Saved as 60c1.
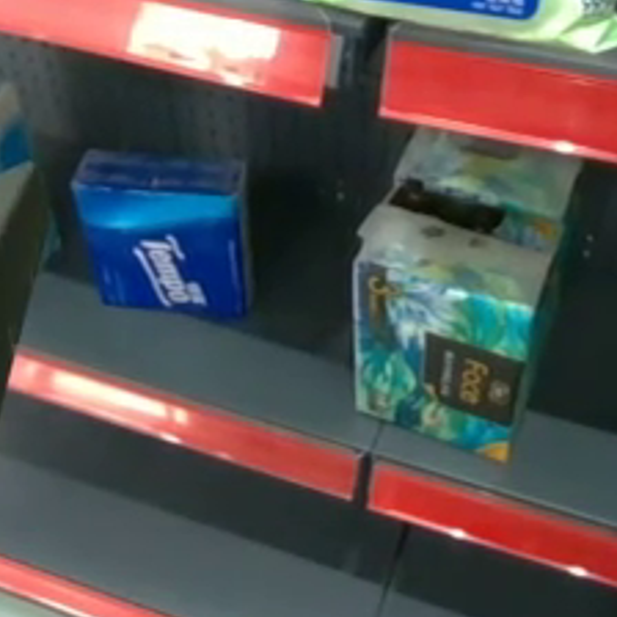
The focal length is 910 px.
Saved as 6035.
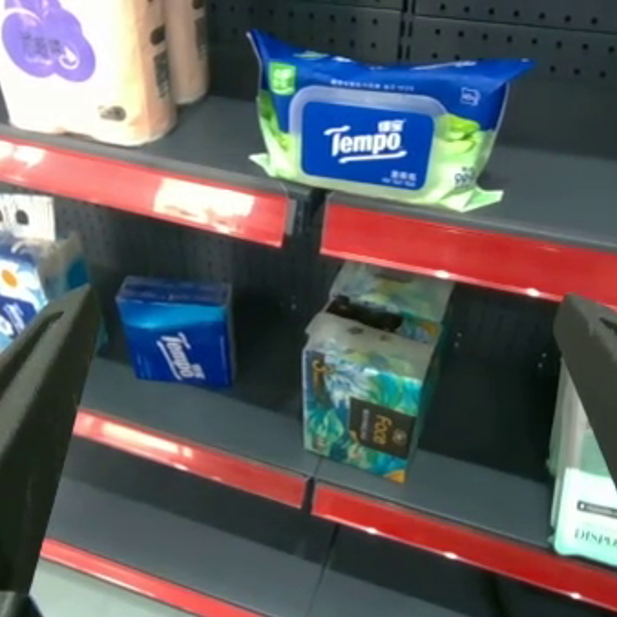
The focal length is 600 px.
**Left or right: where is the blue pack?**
left

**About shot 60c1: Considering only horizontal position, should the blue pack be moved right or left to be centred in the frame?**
right

